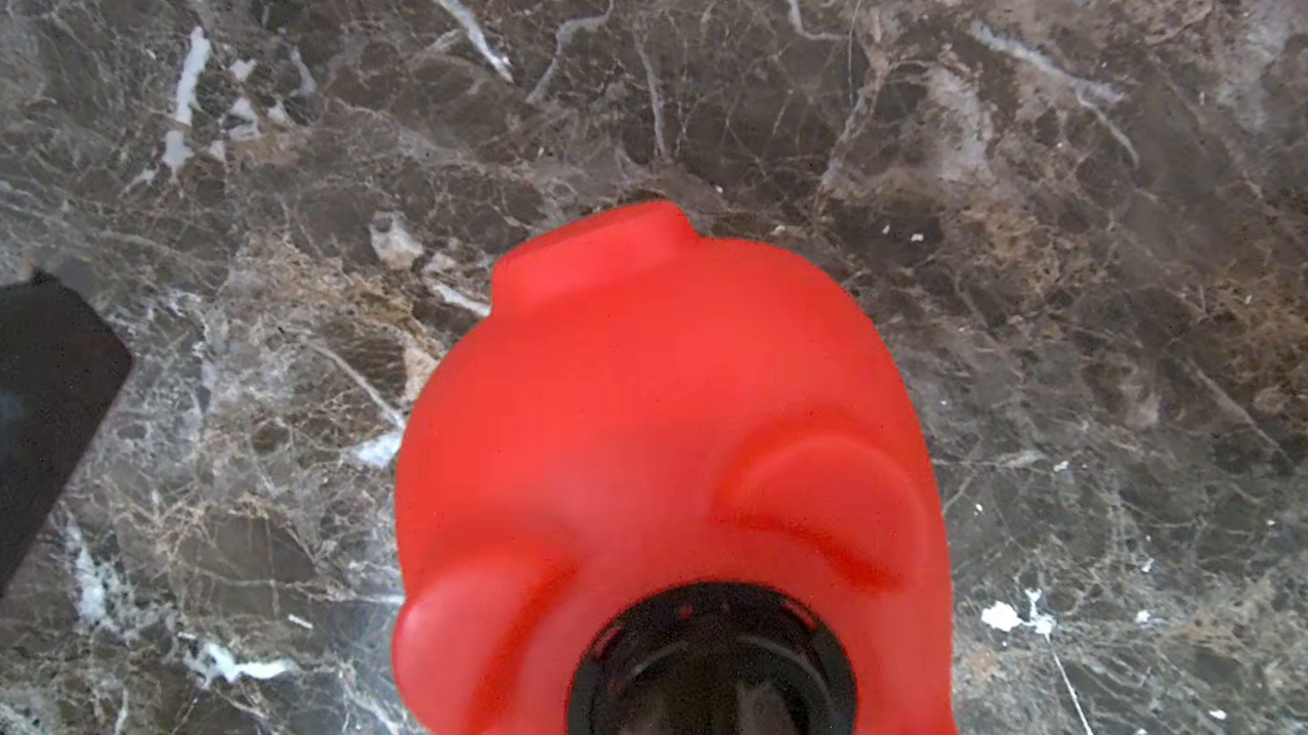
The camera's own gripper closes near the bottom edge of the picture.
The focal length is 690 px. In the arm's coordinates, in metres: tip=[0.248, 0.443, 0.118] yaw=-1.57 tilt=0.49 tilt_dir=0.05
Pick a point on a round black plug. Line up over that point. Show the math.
Round black plug: pixel (821, 678)
Where the gripper would land: (708, 733)
Offset right in the image: about 0.017 m
Offset up in the image: about 0.005 m
Image right, in the arm's axes = (cos(yaw), sin(yaw)) = (cos(-1.57), sin(-1.57)) = (0.001, -1.000)
Image up, in the arm's axes = (-sin(yaw), cos(yaw)) = (1.000, 0.001)
Move = offset right * image right + offset up * image up = 0.017 * (0.001, -1.000) + 0.005 * (1.000, 0.001) = (0.005, -0.017) m
Goal = tip + move = (0.248, 0.443) + (0.005, -0.017) = (0.253, 0.426) m
Length of the move = sqrt(0.005^2 + (-0.017)^2) = 0.018 m
Lined up before moving (within 0.02 m)? 0.018 < 0.02, so yes
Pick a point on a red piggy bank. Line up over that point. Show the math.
Red piggy bank: pixel (660, 412)
Where the gripper would land: (708, 733)
Offset right in the image: about -0.007 m
Offset up in the image: about 0.042 m
Image right, in the arm's axes = (cos(yaw), sin(yaw)) = (cos(-1.57), sin(-1.57)) = (0.001, -1.000)
Image up, in the arm's axes = (-sin(yaw), cos(yaw)) = (1.000, 0.001)
Move = offset right * image right + offset up * image up = -0.007 * (0.001, -1.000) + 0.042 * (1.000, 0.001) = (0.042, 0.007) m
Goal = tip + move = (0.248, 0.443) + (0.042, 0.007) = (0.290, 0.450) m
Length of the move = sqrt(0.042^2 + 0.007^2) = 0.043 m
Lined up before moving (within 0.02 m)? 0.043 >= 0.02, so no
